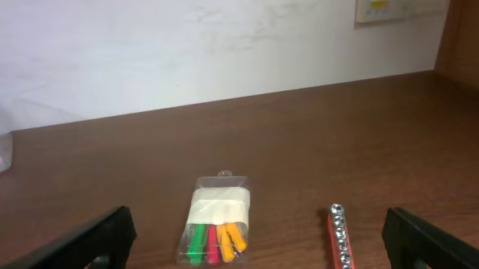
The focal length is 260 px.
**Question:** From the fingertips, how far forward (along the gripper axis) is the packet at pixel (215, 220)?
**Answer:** About 137 millimetres.

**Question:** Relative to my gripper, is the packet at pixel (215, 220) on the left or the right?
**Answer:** Left.

